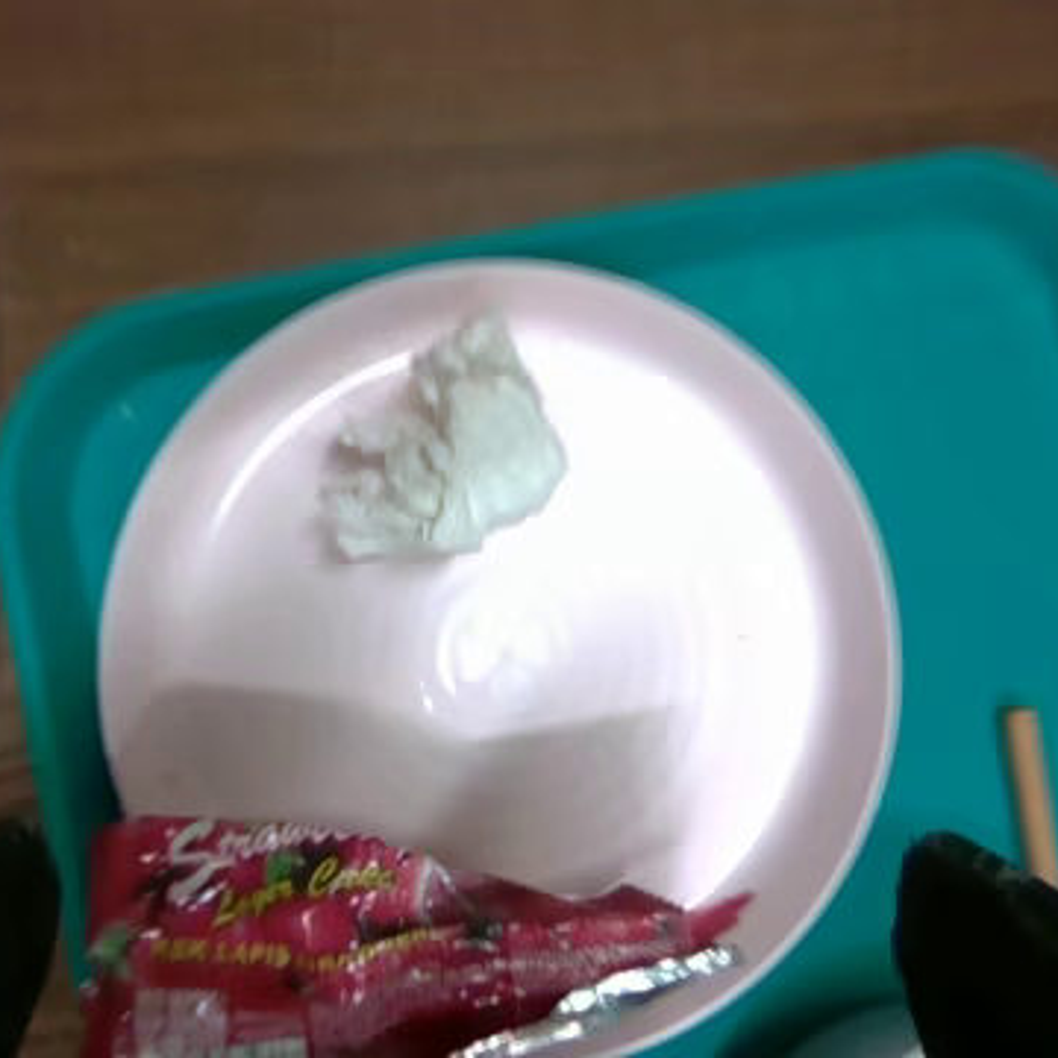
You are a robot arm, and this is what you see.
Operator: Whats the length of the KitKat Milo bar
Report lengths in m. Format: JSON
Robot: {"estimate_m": null}
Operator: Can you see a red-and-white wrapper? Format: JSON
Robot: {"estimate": true}
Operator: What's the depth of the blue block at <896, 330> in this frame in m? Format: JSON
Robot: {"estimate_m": null}
